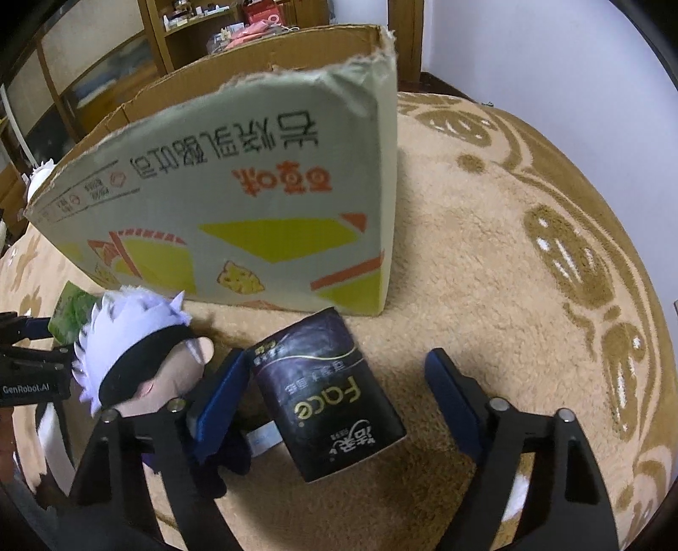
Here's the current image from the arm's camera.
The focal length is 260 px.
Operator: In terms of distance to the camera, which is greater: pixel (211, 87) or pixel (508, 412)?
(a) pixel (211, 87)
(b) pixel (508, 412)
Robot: (a) pixel (211, 87)
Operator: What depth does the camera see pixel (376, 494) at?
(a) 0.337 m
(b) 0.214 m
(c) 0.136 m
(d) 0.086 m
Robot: (d) 0.086 m
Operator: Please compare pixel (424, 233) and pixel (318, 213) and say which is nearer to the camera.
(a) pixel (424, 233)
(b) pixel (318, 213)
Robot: (b) pixel (318, 213)
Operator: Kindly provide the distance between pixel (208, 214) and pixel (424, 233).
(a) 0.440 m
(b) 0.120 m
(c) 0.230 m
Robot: (b) 0.120 m
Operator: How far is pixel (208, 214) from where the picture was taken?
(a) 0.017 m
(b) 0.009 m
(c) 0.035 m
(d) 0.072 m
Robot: (d) 0.072 m
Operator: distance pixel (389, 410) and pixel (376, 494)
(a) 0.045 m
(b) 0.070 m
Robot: (a) 0.045 m
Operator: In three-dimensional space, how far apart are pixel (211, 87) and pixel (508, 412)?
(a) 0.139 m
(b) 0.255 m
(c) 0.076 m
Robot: (b) 0.255 m
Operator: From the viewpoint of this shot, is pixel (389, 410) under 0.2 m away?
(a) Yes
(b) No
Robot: (a) Yes
